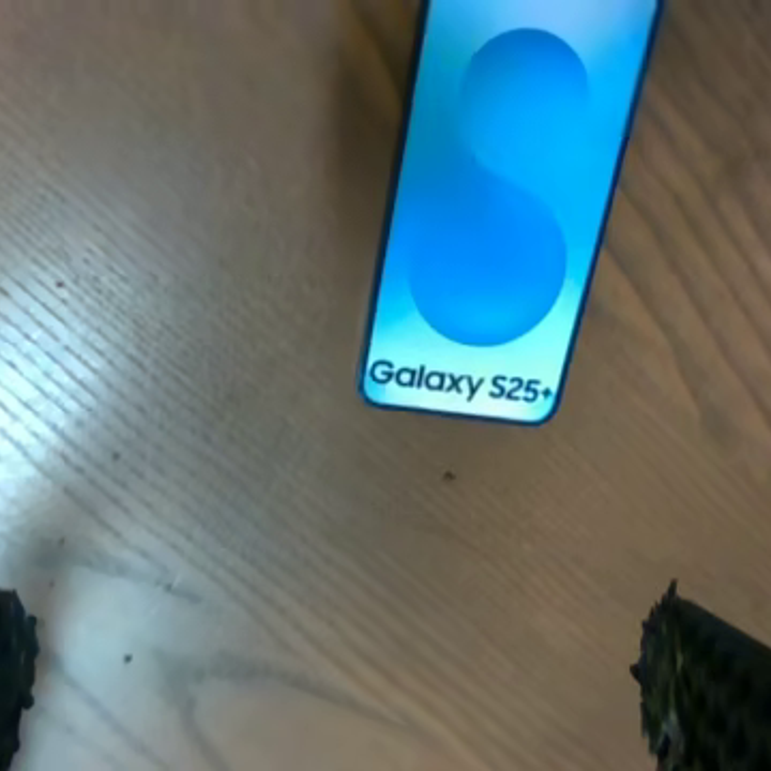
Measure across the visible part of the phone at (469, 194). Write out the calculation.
Real size ≈ 7.3 cm
Edges: (393, 181), (604, 218)
Size in pixels = √((604 − 393)² + (218 − 181)²) = 214 px
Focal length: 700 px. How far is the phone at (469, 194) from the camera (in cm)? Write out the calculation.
Depth = focal length × real size / size in pixels = 700 × 7.3 / 214 = 23.9 cm
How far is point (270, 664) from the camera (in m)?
0.288
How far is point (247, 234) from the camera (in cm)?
23.2
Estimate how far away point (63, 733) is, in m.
0.287
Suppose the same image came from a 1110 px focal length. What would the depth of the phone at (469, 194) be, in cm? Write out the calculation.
Depth = focal length × real size / size in pixels = 1110 × 7.3 / 214 = 37.9 cm
